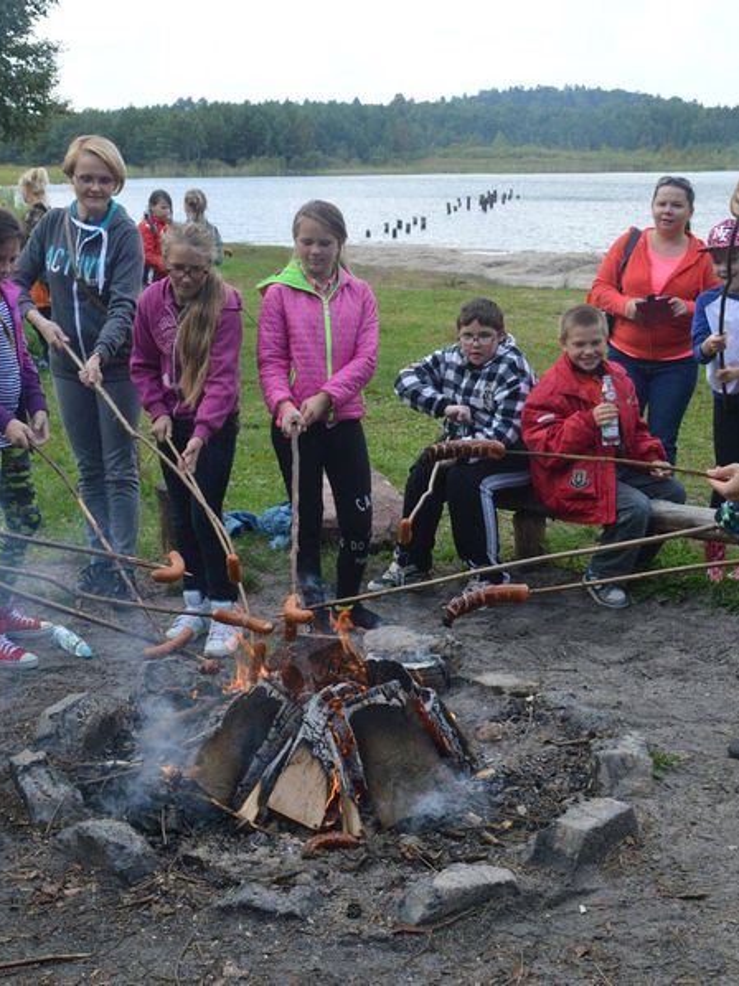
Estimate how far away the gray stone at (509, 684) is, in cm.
497.3
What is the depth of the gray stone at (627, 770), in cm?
415.2
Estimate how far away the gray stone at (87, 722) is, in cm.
444.9
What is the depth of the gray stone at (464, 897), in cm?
337.7
